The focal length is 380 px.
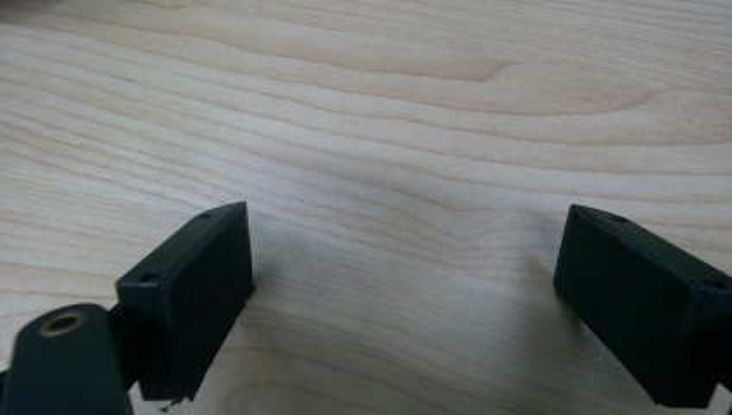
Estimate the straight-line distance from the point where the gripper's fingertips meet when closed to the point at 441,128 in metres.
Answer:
0.039

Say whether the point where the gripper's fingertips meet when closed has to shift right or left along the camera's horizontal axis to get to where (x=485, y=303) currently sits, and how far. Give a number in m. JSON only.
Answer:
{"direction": "right", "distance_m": 0.023}

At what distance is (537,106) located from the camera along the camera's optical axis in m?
0.129

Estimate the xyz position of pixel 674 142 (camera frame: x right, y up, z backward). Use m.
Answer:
(0.101, 0.021, -0.122)

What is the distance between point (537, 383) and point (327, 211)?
2.77 inches

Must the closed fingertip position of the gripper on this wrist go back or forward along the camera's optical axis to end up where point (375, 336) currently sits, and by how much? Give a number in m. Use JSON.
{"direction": "back", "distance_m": 0.017}

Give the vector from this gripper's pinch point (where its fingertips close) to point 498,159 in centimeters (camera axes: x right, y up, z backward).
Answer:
(3.3, 2.2, -0.7)

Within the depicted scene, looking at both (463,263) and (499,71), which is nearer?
(463,263)

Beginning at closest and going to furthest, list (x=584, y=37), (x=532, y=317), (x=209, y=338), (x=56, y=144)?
(x=209, y=338) < (x=532, y=317) < (x=56, y=144) < (x=584, y=37)

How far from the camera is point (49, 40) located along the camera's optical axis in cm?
14.7

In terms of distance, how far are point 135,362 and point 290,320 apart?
1.63 inches

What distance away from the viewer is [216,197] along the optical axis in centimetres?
11.4

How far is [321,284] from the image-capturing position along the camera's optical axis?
102mm

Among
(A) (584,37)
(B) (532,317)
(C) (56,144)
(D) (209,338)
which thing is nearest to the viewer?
(D) (209,338)

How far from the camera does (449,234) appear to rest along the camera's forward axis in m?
0.108

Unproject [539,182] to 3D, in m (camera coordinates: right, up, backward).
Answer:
(0.054, 0.008, -0.116)

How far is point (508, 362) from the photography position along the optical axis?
0.092 meters

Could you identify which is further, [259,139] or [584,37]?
[584,37]

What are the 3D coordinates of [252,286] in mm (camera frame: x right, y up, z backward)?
(-30, -21, -101)

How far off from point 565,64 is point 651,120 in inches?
1.37

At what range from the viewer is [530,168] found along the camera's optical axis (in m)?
0.118

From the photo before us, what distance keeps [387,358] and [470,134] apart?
7.5 cm

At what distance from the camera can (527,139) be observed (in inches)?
4.85

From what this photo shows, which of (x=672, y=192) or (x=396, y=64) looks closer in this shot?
(x=672, y=192)

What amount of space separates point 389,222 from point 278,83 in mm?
67

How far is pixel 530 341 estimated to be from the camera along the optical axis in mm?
95

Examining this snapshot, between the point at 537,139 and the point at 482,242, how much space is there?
43 millimetres
